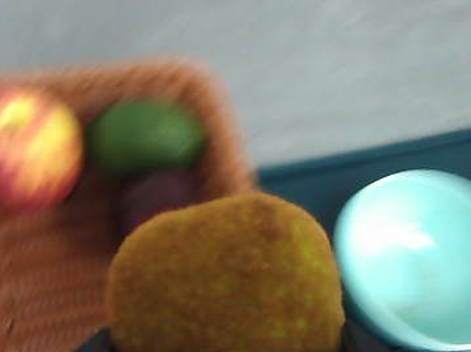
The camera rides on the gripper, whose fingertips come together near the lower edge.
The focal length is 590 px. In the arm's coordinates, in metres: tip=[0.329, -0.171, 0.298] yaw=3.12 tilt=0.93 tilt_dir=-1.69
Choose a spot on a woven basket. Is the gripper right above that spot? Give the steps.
Woven basket: pixel (13, 283)
Where the gripper would land: (235, 342)
Error right in the image ≈ -0.110 m
Error up in the image ≈ 0.118 m
Image right, in the arm's axes = (cos(yaw), sin(yaw)) = (cos(3.12), sin(3.12)) = (-1.000, 0.022)
Image up, in the arm's axes = (-sin(yaw), cos(yaw)) = (-0.022, -1.000)
Move = error right · image right + error up · image up = -0.110 · (-1.000, 0.022) + 0.118 · (-0.022, -1.000) = (0.107, -0.120) m
Goal = tip + move = (0.329, -0.171) + (0.107, -0.120) = (0.436, -0.291) m
Distance to move = √(0.107² + (-0.120)²) = 0.161 m
Lined up (within 0.02 m)? 0.161 ≥ 0.02, so no
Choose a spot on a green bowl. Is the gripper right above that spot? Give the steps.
Green bowl: pixel (439, 270)
Where the gripper would land: (235, 342)
Error right in the image ≈ 0.183 m
Error up in the image ≈ 0.147 m
Image right, in the arm's axes = (cos(yaw), sin(yaw)) = (cos(3.12), sin(3.12)) = (-1.000, 0.022)
Image up, in the arm's axes = (-sin(yaw), cos(yaw)) = (-0.022, -1.000)
Move = error right · image right + error up · image up = 0.183 · (-1.000, 0.022) + 0.147 · (-0.022, -1.000) = (-0.186, -0.143) m
Goal = tip + move = (0.329, -0.171) + (-0.186, -0.143) = (0.143, -0.314) m
Distance to move = √((-0.186)² + (-0.143)²) = 0.235 m
Lined up (within 0.02 m)? 0.235 ≥ 0.02, so no
